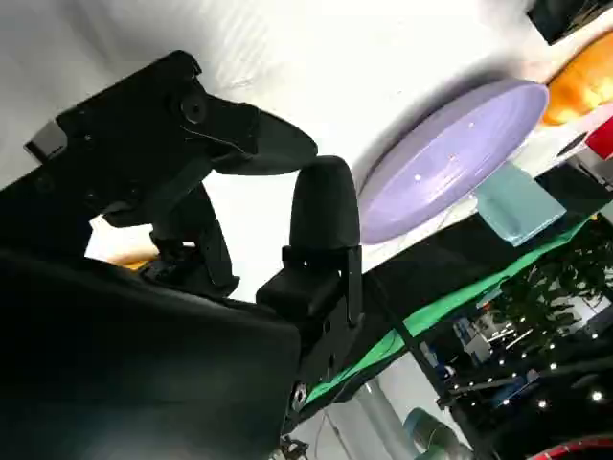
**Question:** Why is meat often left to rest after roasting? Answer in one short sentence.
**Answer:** Resting helps the meat keep its juices when it is cut.

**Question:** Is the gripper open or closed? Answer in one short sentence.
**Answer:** The gripper is closed or nearly closed.

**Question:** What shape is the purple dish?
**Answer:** Round and shallow

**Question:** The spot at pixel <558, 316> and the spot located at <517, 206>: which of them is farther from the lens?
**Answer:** the spot at pixel <558, 316>

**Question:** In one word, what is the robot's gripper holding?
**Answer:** Nothing

